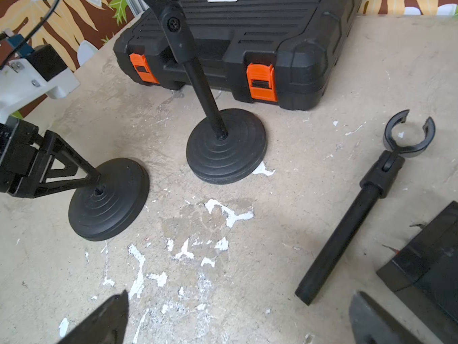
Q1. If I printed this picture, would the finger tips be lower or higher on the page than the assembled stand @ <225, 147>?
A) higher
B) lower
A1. B

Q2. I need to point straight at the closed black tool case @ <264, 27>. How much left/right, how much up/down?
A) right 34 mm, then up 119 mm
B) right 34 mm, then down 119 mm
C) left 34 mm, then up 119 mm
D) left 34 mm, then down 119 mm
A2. A

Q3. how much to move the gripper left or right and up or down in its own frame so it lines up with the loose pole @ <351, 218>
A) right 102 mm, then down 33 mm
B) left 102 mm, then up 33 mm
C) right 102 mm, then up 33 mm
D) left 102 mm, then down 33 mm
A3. A

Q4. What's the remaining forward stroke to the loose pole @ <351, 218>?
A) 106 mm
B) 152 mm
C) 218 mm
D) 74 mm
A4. A

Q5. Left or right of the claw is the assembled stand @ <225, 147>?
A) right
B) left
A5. B

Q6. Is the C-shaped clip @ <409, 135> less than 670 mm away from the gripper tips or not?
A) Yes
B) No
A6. A

